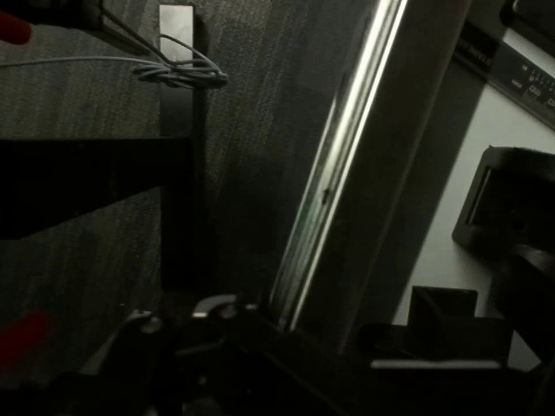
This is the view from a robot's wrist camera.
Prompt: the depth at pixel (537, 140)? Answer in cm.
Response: 18.7

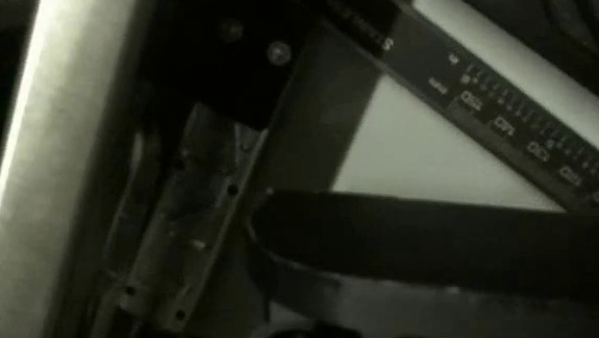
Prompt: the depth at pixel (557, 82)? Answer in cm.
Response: 18.5

